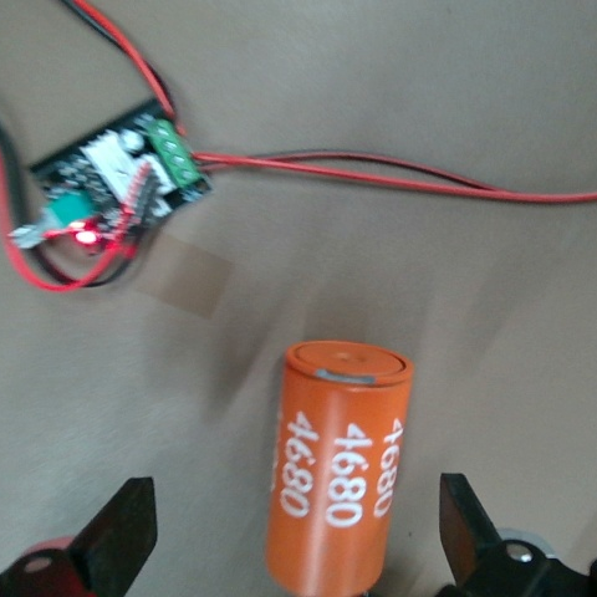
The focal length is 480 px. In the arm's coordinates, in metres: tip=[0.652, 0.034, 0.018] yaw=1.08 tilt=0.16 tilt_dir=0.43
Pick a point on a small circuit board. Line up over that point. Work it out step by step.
Small circuit board: pixel (85, 179)
Going straight down, the gripper lands at: (300, 486)
Error right in the picture ≈ -0.068 m
Error up in the picture ≈ 0.103 m
Picture right, in the arm's axes = (cos(yaw), sin(yaw)) = (cos(1.08), sin(1.08)) = (0.471, 0.882)
Picture up, in the arm's axes = (-sin(yaw), cos(yaw)) = (-0.882, 0.471)
Move = error right · picture right + error up · picture up = -0.068 · (0.471, 0.882) + 0.103 · (-0.882, 0.471) = (-0.123, -0.011) m
Target = tip + move = (0.652, 0.034) + (-0.123, -0.011) = (0.529, 0.023) m
Distance to move = √((-0.123)² + (-0.011)²) = 0.123 m
Lined up before the move (within 0.02 m)? 0.123 ≥ 0.02, so no
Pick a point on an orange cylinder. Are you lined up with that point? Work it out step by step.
Orange cylinder: pixel (345, 388)
Going straight down, the gripper lands at: (300, 486)
Error right in the picture ≈ 0.014 m
Error up in the picture ≈ 0.037 m
Picture right, in the arm's axes = (cos(yaw), sin(yaw)) = (cos(1.08), sin(1.08)) = (0.471, 0.882)
Picture up, in the arm's axes = (-sin(yaw), cos(yaw)) = (-0.882, 0.471)
Move = error right · picture right + error up · picture up = 0.014 · (0.471, 0.882) + 0.037 · (-0.882, 0.471) = (-0.026, 0.030) m
Target = tip + move = (0.652, 0.034) + (-0.026, 0.030) = (0.626, 0.064) m
Distance to move = √((-0.026)² + 0.030²) = 0.040 m
Lined up (within 0.02 m)? 0.040 ≥ 0.02, so no
